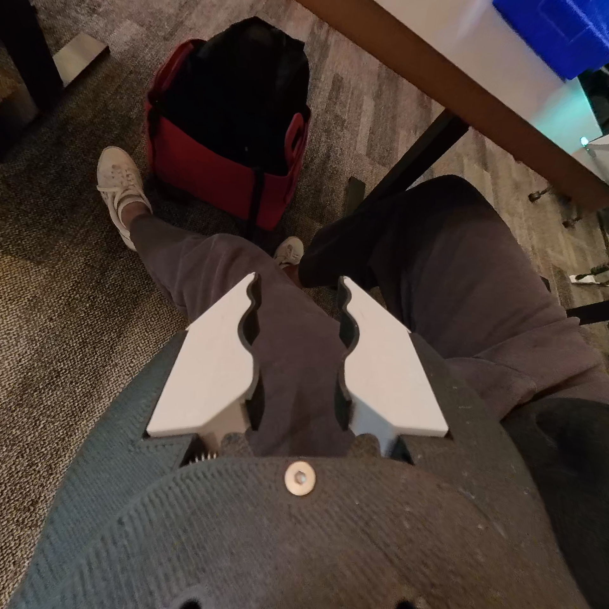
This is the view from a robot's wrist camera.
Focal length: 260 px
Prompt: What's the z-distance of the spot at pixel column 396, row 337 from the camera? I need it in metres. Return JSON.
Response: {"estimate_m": 0.091}

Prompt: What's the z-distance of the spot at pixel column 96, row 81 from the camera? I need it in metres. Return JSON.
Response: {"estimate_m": 0.827}

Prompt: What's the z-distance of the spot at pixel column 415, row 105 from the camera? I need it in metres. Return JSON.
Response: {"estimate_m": 1.616}

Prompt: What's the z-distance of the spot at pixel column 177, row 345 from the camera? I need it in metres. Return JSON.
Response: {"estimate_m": 0.088}

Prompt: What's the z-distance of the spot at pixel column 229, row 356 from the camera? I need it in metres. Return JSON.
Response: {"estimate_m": 0.083}

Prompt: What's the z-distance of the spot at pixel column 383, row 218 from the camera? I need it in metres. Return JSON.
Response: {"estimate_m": 0.497}

